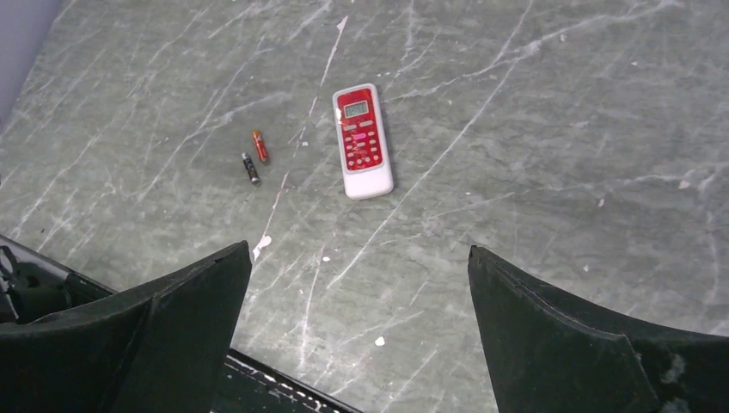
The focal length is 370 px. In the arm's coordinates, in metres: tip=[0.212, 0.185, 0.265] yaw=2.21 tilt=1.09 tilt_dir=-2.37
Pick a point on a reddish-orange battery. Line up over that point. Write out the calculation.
Reddish-orange battery: pixel (259, 144)
Spot straight below the gripper: (429, 270)
Offset right in the image ≈ -0.203 m
Offset up in the image ≈ 0.155 m
Image right, in the arm's axes = (cos(yaw), sin(yaw)) = (cos(2.21), sin(2.21)) = (-0.597, 0.803)
Image up, in the arm's axes = (-sin(yaw), cos(yaw)) = (-0.803, -0.597)
Move = offset right × image right + offset up × image up = -0.203 × (-0.597, 0.803) + 0.155 × (-0.803, -0.597) = (-0.003, -0.256) m
Goal = tip + move = (0.212, 0.185) + (-0.003, -0.256) = (0.209, -0.071) m
Distance to move = √((-0.003)² + (-0.256)²) = 0.256 m
Already lined up (within 0.02 m)? 0.256 ≥ 0.02, so no
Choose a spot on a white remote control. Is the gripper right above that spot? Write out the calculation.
White remote control: pixel (355, 101)
Spot straight below the gripper: (429, 270)
Offset right in the image ≈ -0.077 m
Offset up in the image ≈ 0.193 m
Image right, in the arm's axes = (cos(yaw), sin(yaw)) = (cos(2.21), sin(2.21)) = (-0.597, 0.803)
Image up, in the arm's axes = (-sin(yaw), cos(yaw)) = (-0.803, -0.597)
Move = offset right × image right + offset up × image up = -0.077 × (-0.597, 0.803) + 0.193 × (-0.803, -0.597) = (-0.109, -0.177) m
Goal = tip + move = (0.212, 0.185) + (-0.109, -0.177) = (0.103, 0.008) m
Distance to move = √((-0.109)² + (-0.177)²) = 0.208 m
Lined up (within 0.02 m)? 0.208 ≥ 0.02, so no
